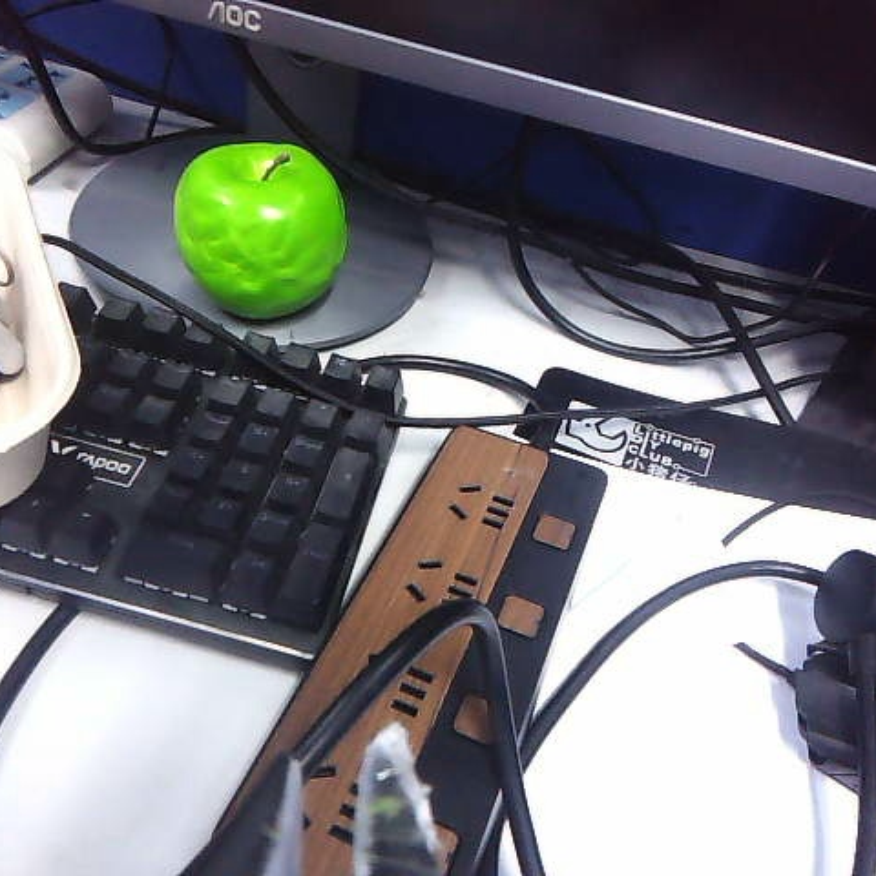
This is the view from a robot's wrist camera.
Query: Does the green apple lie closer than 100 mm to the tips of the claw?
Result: No.
